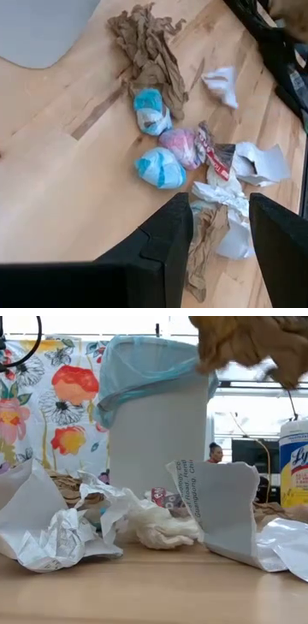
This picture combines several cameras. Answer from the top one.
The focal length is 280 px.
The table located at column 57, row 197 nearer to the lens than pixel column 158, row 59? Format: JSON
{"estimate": true}

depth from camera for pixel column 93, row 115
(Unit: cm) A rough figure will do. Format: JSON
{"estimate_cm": 32}

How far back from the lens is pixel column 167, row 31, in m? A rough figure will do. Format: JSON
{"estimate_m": 0.44}

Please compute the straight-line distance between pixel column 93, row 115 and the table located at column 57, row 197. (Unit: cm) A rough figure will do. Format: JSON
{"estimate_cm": 10}

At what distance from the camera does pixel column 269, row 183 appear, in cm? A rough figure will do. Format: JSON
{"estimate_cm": 44}

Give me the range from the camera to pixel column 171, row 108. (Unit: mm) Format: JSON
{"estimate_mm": 369}

